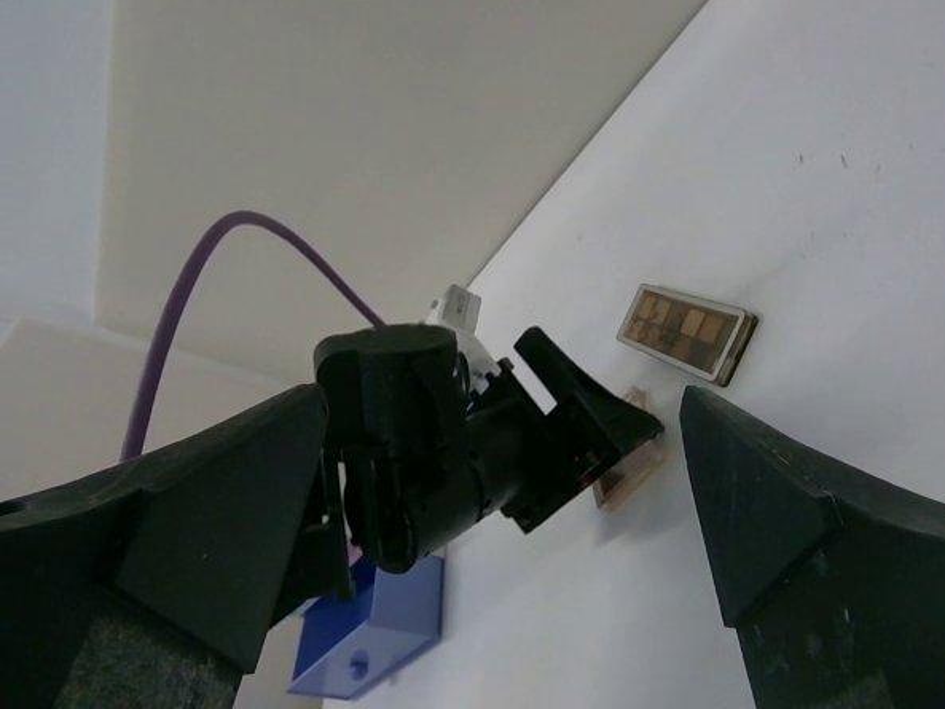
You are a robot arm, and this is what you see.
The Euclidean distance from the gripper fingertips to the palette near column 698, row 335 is 31 centimetres.
